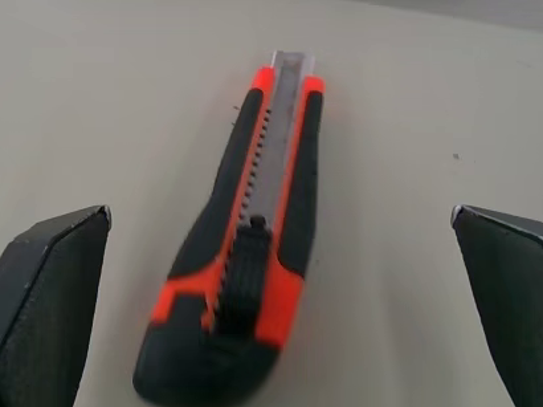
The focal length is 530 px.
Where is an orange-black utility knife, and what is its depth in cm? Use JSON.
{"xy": [219, 329], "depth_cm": 13.8}
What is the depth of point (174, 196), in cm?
18.1
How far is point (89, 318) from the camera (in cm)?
9.0
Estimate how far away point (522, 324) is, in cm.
8.0
